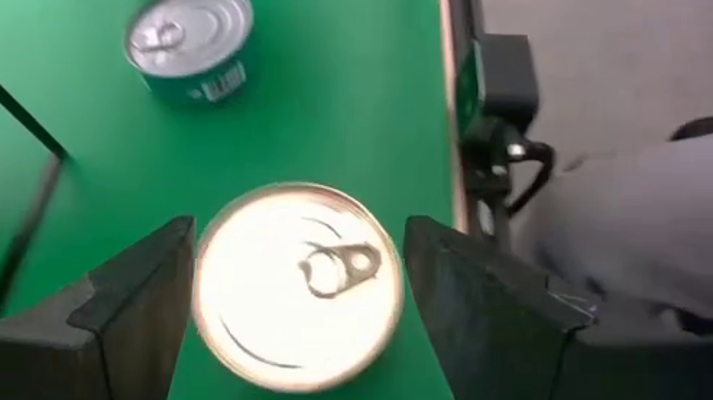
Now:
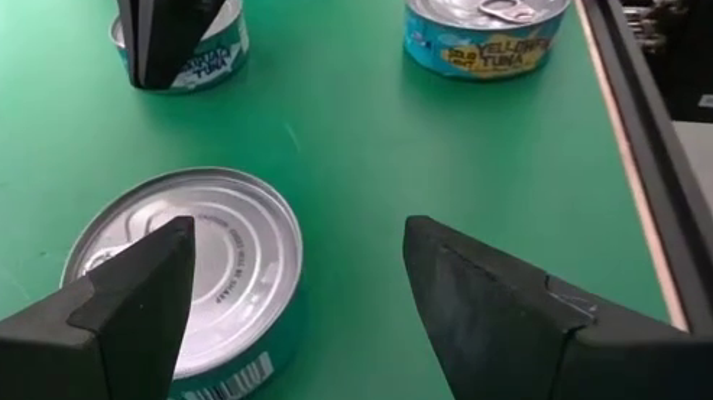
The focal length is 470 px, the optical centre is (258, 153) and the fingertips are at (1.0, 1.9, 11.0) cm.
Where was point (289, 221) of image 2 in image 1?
[245, 2]
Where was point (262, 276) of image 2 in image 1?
[233, 28]
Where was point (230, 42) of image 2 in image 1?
out of view
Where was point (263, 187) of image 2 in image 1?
out of view
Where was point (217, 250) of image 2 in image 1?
[205, 21]
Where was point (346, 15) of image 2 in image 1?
out of view
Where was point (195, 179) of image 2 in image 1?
out of view
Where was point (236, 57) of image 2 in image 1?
out of view
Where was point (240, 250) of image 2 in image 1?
[219, 21]
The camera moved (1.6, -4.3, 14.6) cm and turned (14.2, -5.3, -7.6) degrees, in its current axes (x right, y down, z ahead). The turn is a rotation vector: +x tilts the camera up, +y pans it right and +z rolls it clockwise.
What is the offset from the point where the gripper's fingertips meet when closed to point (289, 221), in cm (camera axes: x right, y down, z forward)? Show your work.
In image 1: (245, 2)
Lens distortion: small
Corrected for the turn = (245, 2) rotated by (-14.2, 5.3, 7.6) degrees = (300, 125)
Shift in y = 125 − 221 = -96 px
Pixels from centre = 125 − 153 = -28 px
Depth = (focal length × move down − pixels from centre × move ahead) / shift = (470 × (-4.3) − (-28) × 14.6) / (-96) = (-2021 − (-408.8)) / (-96) = -1612.2 / (-96) = 16.8 cm
Right of the camera = (x − centre x) × depth / focal length = (289 − 258) × 16.8 / 470 = 1.1 cm
Down from the camera = (y − centre y) × depth / focal length = (221 − 153) × 16.8 / 470 = 2.4 cm
Offset = (right, down, depth) − fingertips = (1.1, 2.4, 16.8) − (1.0, 1.9, 11.0) = (0.1, 0.5, 5.8) cm
Between the fingers? no
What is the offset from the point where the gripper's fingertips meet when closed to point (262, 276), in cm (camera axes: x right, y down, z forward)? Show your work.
In image 1: (233, 28)
Lens distortion: small
Corrected for the turn = (233, 28) rotated by (-14.2, 5.3, 7.6) degrees = (285, 148)
Shift in y = 148 − 276 = -128 px
Pixels from centre = 148 − 153 = -5 px
Depth = (focal length × move down − pixels from centre × move ahead) / shift = (470 × (-4.3) − (-5) × 14.6) / (-128) = (-2021 − (-73)) / (-128) = -1948 / (-128) = 15.2 cm
Right of the camera = (x − centre x) × depth / focal length = (262 − 258) × 15.2 / 470 = 0.1 cm
Down from the camera = (y − centre y) × depth / focal length = (276 − 153) × 15.2 / 470 = 4.0 cm
Offset = (right, down, depth) − fingertips = (0.1, 4.0, 15.2) − (1.0, 1.9, 11.0) = (-0.9, 2.1, 4.2) cm
Between the fingers? no
